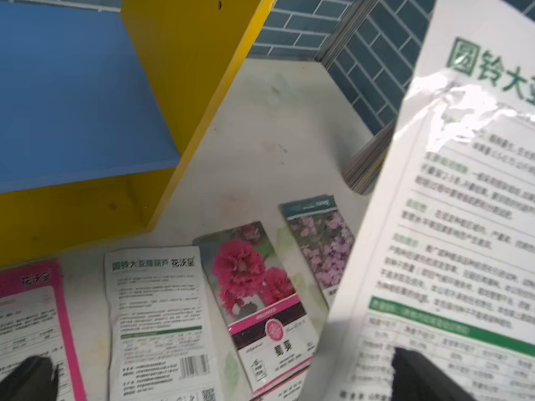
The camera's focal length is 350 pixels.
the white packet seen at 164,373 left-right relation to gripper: left
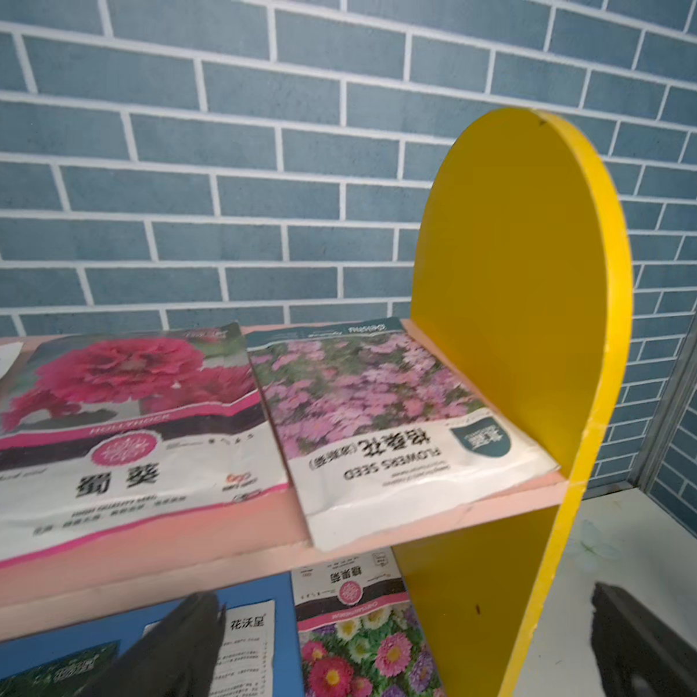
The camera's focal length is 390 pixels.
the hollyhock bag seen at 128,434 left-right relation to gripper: left
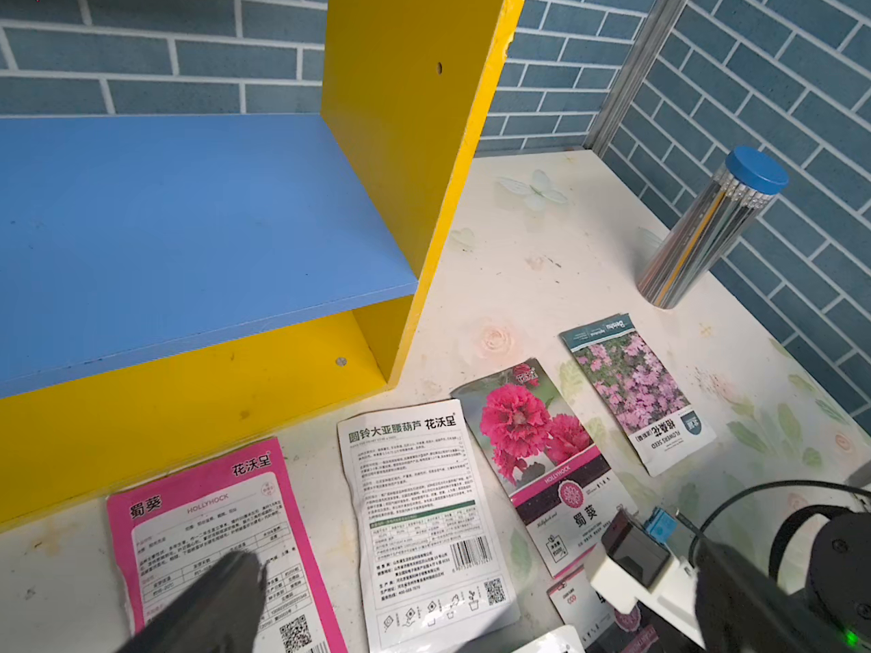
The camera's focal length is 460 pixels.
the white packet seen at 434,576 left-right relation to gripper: left
